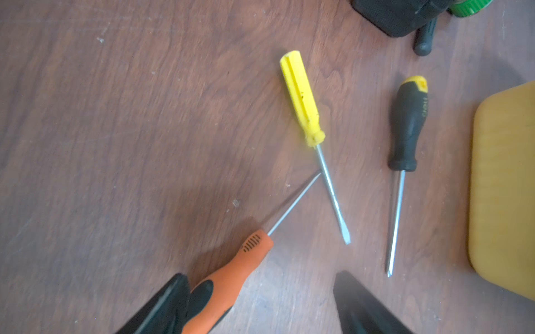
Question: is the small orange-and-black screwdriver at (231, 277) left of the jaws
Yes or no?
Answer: Yes

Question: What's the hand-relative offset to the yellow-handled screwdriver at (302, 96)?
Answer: Right 3.0 centimeters, up 7.0 centimeters, forward 9.2 centimeters

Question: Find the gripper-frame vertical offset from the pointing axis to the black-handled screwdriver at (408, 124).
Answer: Up 4.4 centimeters

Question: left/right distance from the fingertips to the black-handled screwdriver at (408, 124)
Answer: Right 14.0 centimeters

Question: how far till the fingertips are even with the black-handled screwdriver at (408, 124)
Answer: About 11.8 centimeters

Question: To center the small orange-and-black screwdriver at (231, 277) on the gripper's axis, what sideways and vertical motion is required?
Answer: Left 2.1 centimeters, down 2.6 centimeters

